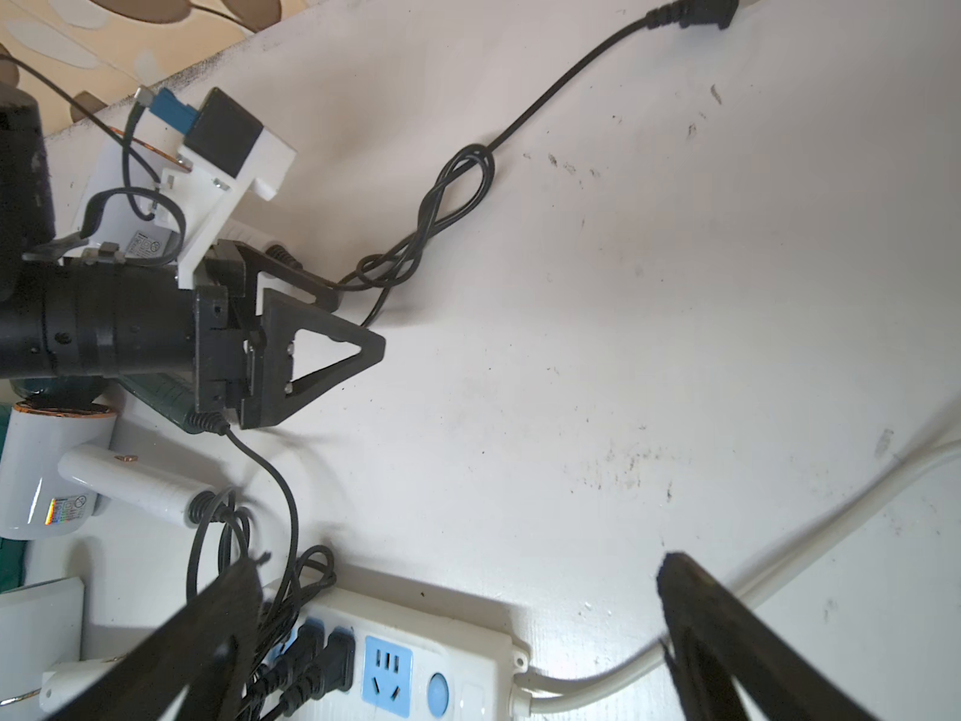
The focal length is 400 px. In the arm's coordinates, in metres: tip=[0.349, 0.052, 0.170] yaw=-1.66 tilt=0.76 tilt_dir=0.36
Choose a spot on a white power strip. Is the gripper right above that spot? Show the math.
White power strip: pixel (468, 655)
Going straight down, the gripper lands at: (557, 502)
Offset right in the picture ≈ -0.048 m
Offset up in the picture ≈ -0.075 m
Picture right, in the arm's axes = (cos(yaw), sin(yaw)) = (cos(-1.66), sin(-1.66)) = (-0.089, -0.996)
Picture up, in the arm's axes = (-sin(yaw), cos(yaw)) = (0.996, -0.089)
Move = offset right · picture right + offset up · picture up = -0.048 · (-0.089, -0.996) + (-0.075) · (0.996, -0.089) = (-0.070, 0.054) m
New position = tip + move = (0.349, 0.052) + (-0.070, 0.054) = (0.279, 0.106) m
Distance to move = √((-0.070)² + 0.054²) = 0.088 m
Lined up (within 0.02 m)? 0.088 ≥ 0.02, so no
